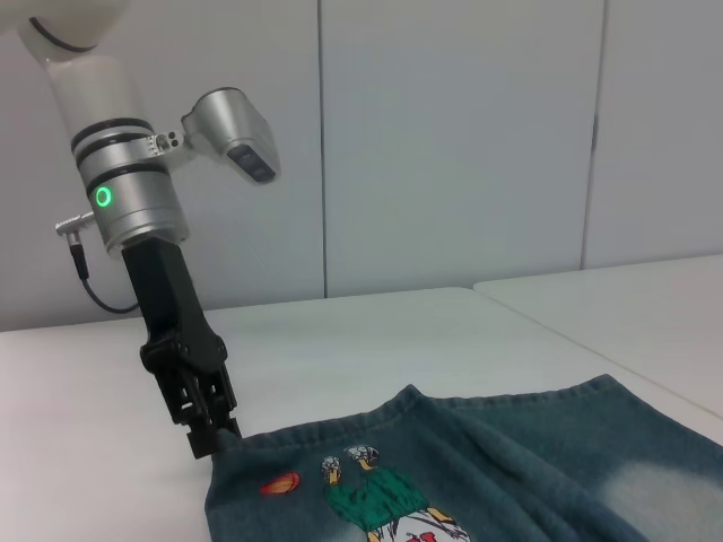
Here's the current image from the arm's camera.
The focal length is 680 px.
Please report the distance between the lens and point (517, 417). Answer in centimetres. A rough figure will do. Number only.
55
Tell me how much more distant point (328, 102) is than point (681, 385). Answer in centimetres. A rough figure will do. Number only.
21
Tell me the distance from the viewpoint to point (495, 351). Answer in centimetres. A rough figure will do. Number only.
70
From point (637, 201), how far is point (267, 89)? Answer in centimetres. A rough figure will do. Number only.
56
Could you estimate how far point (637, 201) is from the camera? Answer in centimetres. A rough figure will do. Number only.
100
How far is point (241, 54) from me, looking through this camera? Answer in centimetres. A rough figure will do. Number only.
78
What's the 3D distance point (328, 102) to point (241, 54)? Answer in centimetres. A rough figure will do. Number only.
11
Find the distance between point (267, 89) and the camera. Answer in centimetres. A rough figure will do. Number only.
80
